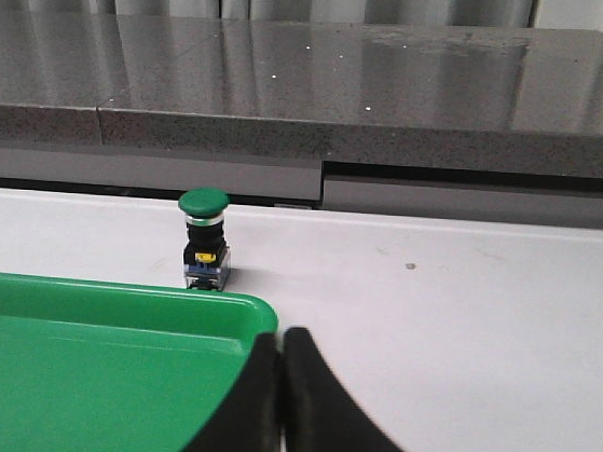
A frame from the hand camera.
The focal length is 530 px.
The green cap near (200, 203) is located 11.4 in from the end effector's fingertips.
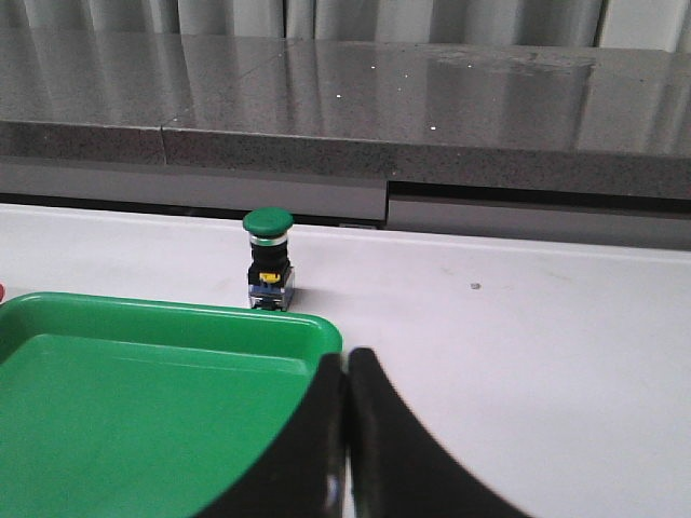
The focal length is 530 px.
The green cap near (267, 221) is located 11.5 in from the end effector's fingertips.
